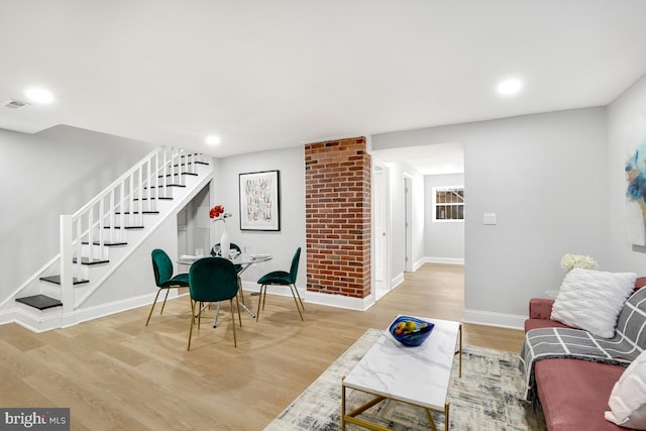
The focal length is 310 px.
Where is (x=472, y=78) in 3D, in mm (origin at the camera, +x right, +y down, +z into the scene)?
(1189, -1089, 2420)

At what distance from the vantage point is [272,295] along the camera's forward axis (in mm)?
4879

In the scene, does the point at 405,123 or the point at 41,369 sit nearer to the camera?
the point at 41,369

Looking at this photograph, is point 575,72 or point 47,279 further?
point 47,279

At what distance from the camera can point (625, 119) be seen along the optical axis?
2.67 meters

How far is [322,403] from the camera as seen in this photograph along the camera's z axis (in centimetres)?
204

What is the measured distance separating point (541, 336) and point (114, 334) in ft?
12.9

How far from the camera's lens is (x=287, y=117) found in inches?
133

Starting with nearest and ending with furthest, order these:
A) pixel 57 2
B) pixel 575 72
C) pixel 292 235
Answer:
pixel 57 2, pixel 575 72, pixel 292 235

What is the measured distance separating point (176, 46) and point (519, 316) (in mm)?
4062

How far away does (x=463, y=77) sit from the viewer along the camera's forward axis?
2.40m

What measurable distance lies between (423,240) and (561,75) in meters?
6.06

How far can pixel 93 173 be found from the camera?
470cm

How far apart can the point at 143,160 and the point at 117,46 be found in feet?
10.2

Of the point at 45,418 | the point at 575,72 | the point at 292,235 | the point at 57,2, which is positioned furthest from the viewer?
the point at 292,235

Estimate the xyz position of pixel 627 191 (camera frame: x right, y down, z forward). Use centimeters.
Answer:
(260, -21, 260)

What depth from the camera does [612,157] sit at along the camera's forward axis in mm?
2932

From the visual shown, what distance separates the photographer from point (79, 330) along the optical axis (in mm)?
3396

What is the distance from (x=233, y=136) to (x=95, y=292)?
105 inches

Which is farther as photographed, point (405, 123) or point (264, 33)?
point (405, 123)

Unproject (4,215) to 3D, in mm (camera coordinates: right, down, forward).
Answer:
(-3957, 0, 3791)

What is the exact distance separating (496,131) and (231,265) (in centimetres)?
324

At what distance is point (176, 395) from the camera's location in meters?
2.16
